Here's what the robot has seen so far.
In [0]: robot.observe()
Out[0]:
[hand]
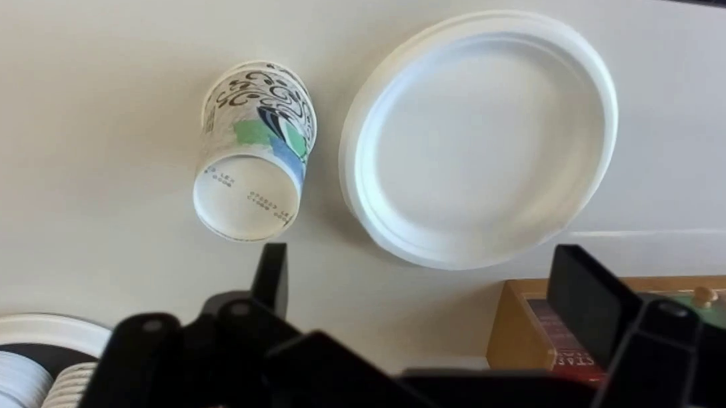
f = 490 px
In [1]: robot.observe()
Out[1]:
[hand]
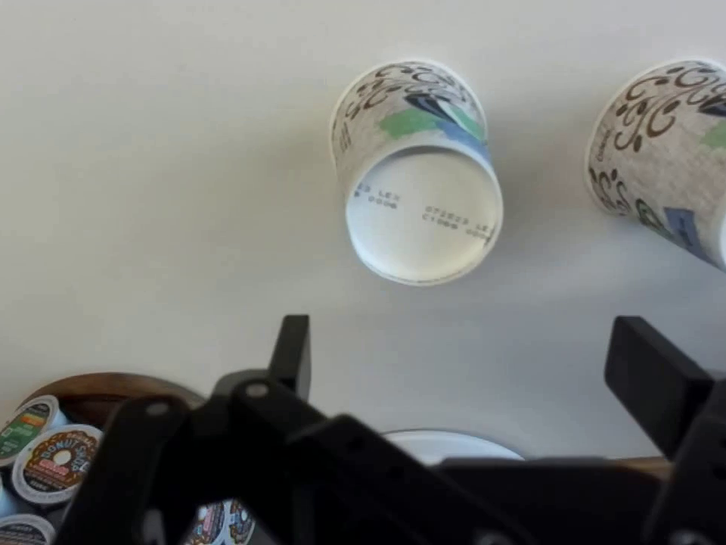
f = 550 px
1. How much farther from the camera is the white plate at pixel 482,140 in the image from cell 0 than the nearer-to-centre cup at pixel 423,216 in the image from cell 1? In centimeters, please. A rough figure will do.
20 centimetres
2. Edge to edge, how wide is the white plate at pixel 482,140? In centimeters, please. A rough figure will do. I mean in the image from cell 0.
~22 centimetres
